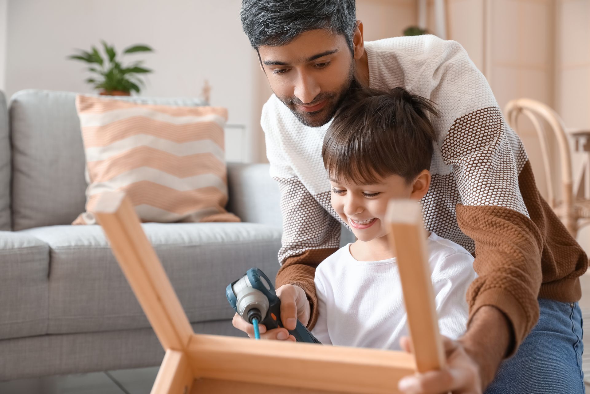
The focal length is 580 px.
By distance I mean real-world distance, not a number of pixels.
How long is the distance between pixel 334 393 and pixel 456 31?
428 cm

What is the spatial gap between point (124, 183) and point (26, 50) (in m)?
1.96

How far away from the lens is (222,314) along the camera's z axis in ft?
5.09

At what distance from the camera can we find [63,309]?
1.39 metres

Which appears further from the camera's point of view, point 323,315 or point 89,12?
point 89,12

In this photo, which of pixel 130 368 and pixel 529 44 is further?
pixel 529 44

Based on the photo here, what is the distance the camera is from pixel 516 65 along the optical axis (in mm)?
4281

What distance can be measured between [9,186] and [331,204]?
49.7 inches

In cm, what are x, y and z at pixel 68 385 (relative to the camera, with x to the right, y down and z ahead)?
(-70, 58, 179)

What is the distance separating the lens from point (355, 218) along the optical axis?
3.29ft

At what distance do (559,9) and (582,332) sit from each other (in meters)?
3.86

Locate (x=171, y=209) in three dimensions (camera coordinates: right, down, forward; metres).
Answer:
(-0.39, 0.04, 1.85)

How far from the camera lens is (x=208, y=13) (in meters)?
3.90

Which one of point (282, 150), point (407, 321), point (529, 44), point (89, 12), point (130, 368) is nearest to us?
point (407, 321)

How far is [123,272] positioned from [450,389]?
1.10m

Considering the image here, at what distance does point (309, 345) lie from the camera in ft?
1.76

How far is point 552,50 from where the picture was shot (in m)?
4.38

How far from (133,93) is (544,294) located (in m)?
2.95

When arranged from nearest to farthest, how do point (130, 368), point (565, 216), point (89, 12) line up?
point (130, 368) < point (565, 216) < point (89, 12)

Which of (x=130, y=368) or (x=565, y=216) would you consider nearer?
(x=130, y=368)

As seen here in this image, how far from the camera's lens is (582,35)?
13.5 ft

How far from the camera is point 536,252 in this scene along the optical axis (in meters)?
0.81

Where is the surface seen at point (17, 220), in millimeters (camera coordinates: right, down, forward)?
(-889, 76, 1854)
